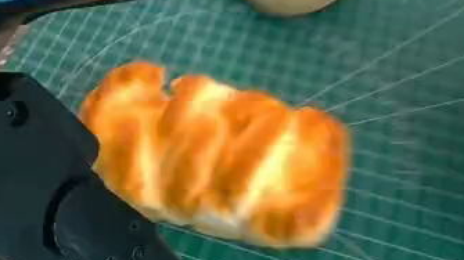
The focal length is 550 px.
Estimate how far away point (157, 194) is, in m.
0.20
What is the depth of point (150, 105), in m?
0.21
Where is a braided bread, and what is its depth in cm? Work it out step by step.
Pixel: (216, 155)
Edges: (193, 228), (229, 86)
Size in the image = sqrt((229 - 193)^2 + (228 - 86)^2) = 146 px
Physical size ≈ 5.6 cm
Distance from the camera = focal length * physical size / size in the image = 550 * 5.6 / 146 = 21.1 cm
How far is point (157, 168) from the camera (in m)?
0.20
